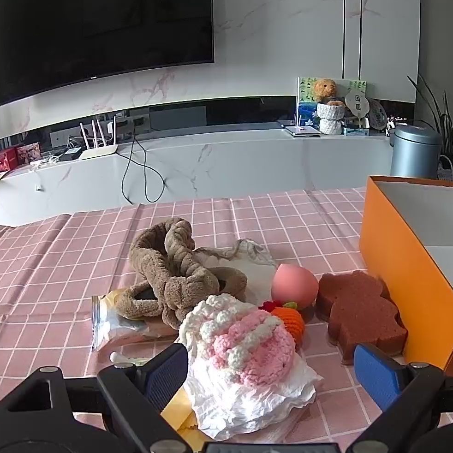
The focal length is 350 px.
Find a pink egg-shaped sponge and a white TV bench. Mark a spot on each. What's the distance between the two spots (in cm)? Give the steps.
Pink egg-shaped sponge: pixel (295, 284), depth ≈ 36.9 cm
White TV bench: pixel (223, 157), depth ≈ 156.6 cm
Gap across the image ≈ 59.5 cm
Depth gap = 156.6 - 36.9 = 119.7 cm
Straight-line distance = sqrt(gap across the image^2 + depth gap^2) = sqrt(59.5^2 + 119.7^2) = 133.7 cm
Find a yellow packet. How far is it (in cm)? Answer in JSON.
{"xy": [179, 413], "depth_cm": 26.9}
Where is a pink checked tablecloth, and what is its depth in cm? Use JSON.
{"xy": [15, 272], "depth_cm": 46.6}
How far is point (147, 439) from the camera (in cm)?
6.4
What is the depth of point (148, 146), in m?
1.518
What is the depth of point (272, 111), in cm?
174.0
